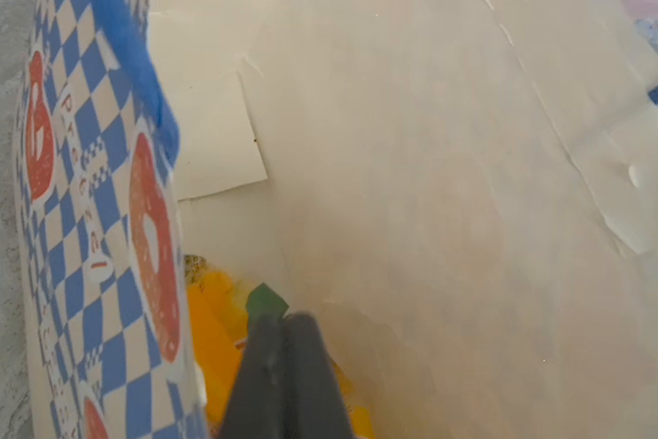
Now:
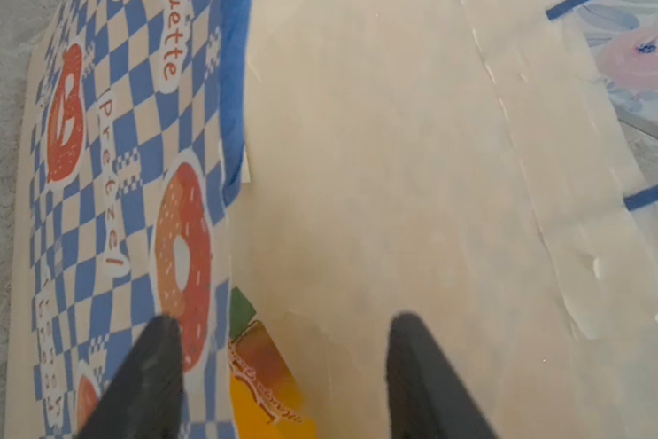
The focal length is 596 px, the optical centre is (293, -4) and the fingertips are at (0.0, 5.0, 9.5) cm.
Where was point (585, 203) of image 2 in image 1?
[608, 109]
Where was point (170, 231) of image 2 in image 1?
[139, 213]
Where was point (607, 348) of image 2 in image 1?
out of view
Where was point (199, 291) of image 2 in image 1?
[167, 266]
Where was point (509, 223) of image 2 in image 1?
[533, 151]
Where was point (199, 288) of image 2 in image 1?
[167, 264]
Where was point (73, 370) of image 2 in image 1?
[78, 394]
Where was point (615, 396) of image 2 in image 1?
out of view
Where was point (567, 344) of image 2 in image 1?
[616, 265]
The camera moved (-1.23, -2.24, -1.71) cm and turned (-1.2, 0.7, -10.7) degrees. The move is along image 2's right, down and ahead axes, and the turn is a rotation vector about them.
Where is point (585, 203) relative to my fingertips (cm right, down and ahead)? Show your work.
Match in image 1: (608, 109)
Lens distortion: small, but non-square pixels can throw off triangulation
Depth ≈ 23.3 cm
Right of the camera ≈ 11.4 cm
Down from the camera ≈ 7.6 cm
From the fingertips = (right, down, depth) − fingertips = (11.4, 7.6, 23.3) − (0.0, 5.0, 9.5) = (11.4, 2.6, 13.8) cm
Between the fingers? no
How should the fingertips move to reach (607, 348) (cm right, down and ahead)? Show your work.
Match in image 1: out of view, so can't triangulate
Depth ≈ 21.7 cm
Right of the camera ≈ 11.5 cm
Down from the camera ≈ 12.0 cm
From the fingertips = (right, down, depth) − fingertips = (11.5, 12.0, 21.7) − (0.0, 5.0, 9.5) = (11.5, 7.0, 12.2) cm
Between the fingers? no
